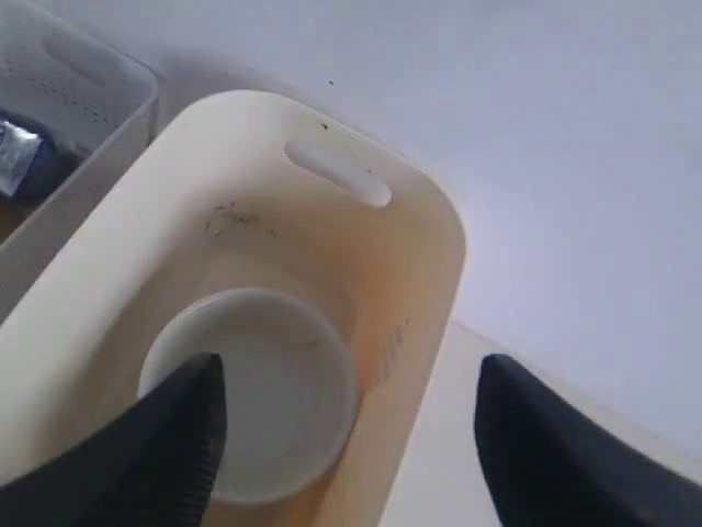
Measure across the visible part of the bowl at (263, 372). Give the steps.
True span ≈ 12.7 cm
Edges: (194, 303), (318, 476)
Span in the image = √((318 − 194)² + (476 − 303)²) = 213 px
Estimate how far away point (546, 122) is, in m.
0.267
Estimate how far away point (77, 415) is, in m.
0.320
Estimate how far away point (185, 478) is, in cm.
9.5
